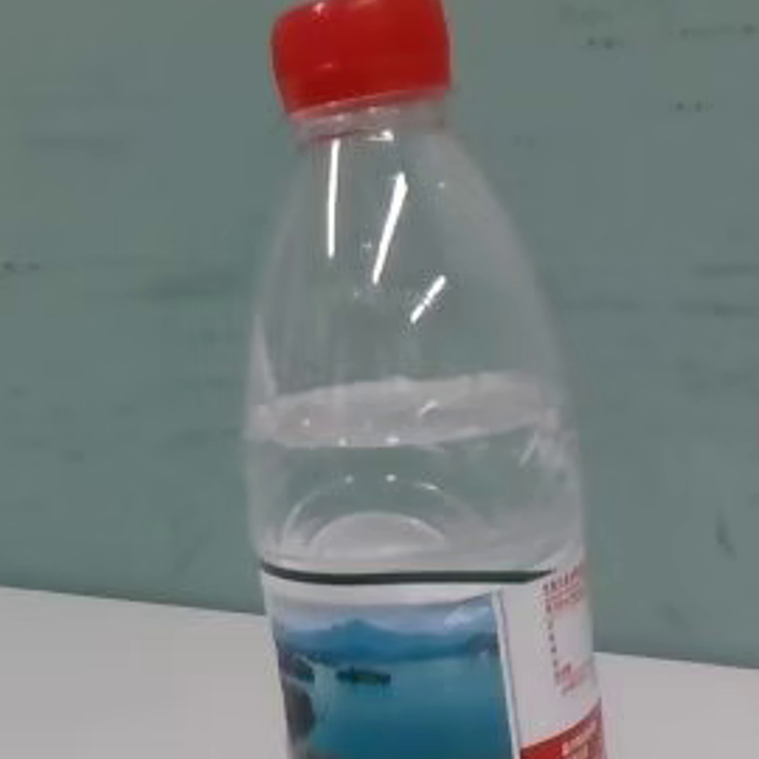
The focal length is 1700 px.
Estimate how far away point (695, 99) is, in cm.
55.9
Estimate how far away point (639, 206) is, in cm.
58.1
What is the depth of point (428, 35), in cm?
30.2
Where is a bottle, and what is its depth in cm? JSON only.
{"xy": [409, 428], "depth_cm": 29.8}
